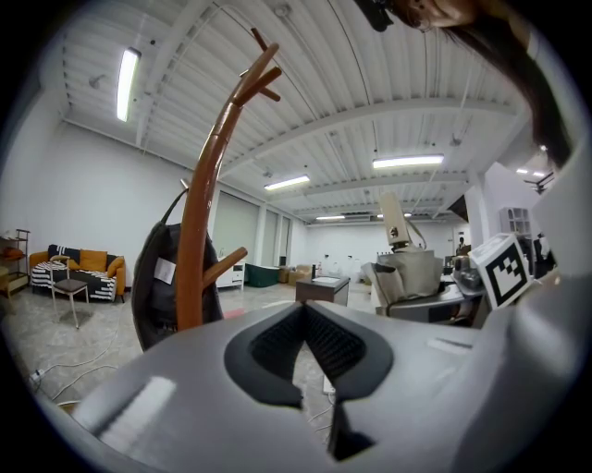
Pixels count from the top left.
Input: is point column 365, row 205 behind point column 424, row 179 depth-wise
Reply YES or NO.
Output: YES
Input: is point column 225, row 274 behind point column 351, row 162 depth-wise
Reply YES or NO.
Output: YES
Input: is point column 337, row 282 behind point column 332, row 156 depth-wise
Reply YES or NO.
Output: NO
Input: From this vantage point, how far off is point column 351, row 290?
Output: ~3.83 m
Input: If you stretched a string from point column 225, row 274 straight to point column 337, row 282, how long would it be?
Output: ~2.49 m
